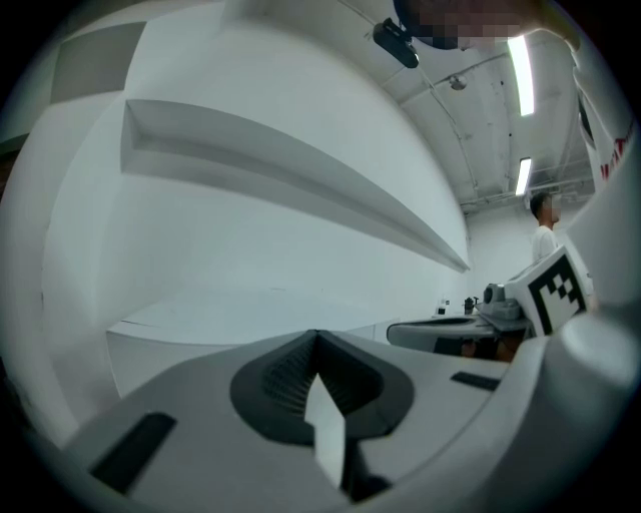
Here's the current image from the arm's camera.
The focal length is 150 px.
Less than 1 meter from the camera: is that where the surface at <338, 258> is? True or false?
true
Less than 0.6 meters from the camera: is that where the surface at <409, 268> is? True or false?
false
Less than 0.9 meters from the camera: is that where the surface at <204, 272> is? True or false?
true
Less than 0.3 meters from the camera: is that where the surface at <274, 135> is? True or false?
false
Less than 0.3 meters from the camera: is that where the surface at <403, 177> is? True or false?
false
